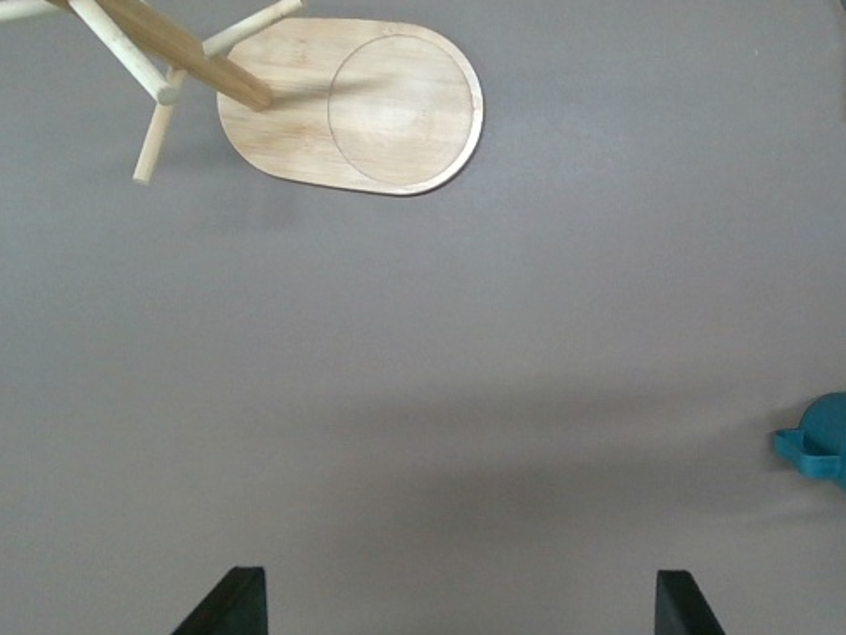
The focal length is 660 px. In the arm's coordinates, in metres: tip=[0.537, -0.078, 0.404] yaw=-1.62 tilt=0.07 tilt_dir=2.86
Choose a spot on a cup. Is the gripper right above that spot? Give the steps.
Cup: pixel (841, 436)
Where the gripper would land: (501, 327)
Error right in the picture ≈ 0.264 m
Error up in the picture ≈ -0.078 m
Picture right, in the arm's axes = (cos(yaw), sin(yaw)) = (cos(-1.62), sin(-1.62)) = (-0.049, -0.999)
Picture up, in the arm's axes = (-sin(yaw), cos(yaw)) = (0.999, -0.049)
Move = error right × picture right + error up × picture up = 0.264 × (-0.049, -0.999) + (-0.078) × (0.999, -0.049) = (-0.091, -0.260) m
Goal = tip + move = (0.537, -0.078) + (-0.091, -0.260) = (0.446, -0.338) m
Length of the move = √((-0.091)² + (-0.260)²) = 0.275 m
Lined up (within 0.02 m)? 0.275 ≥ 0.02, so no
